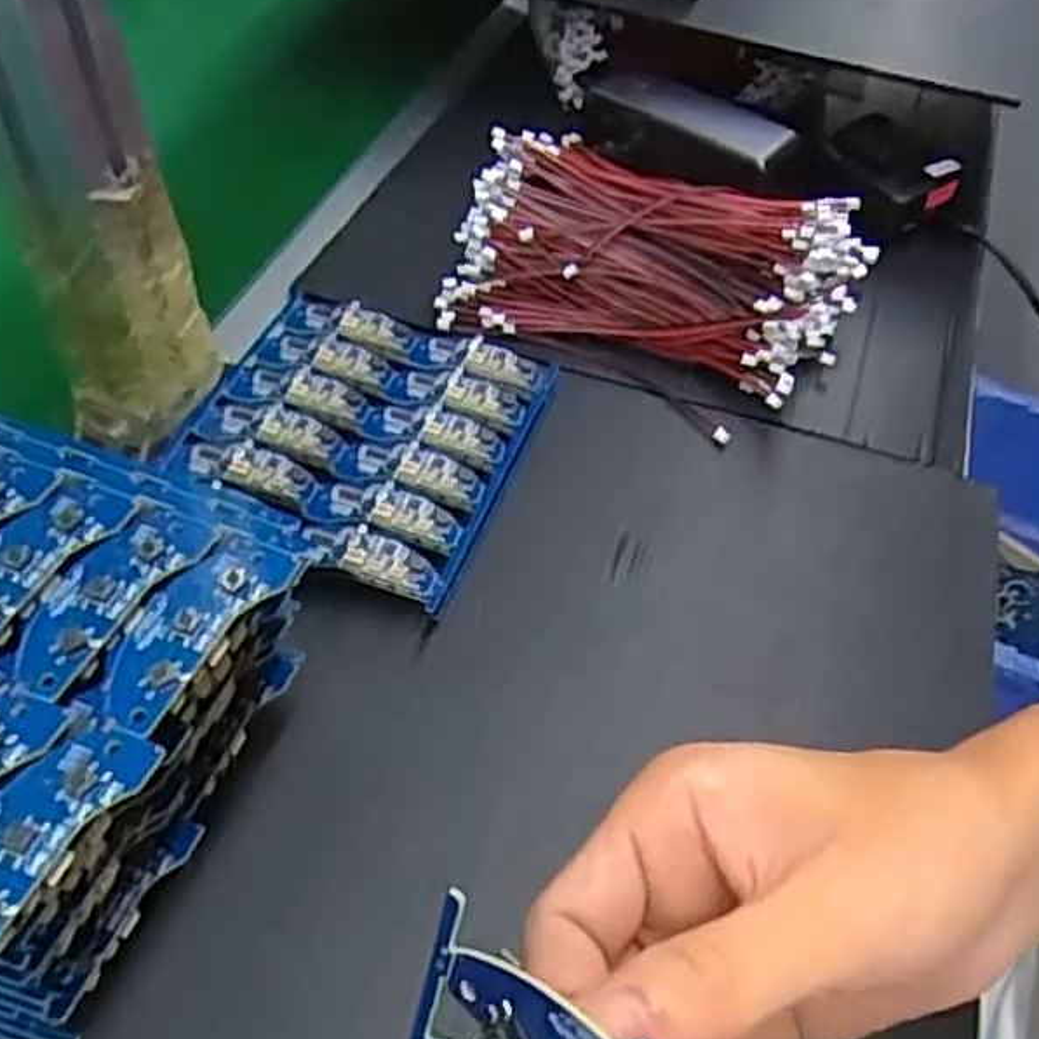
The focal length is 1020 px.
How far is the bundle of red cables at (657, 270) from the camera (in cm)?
53.2
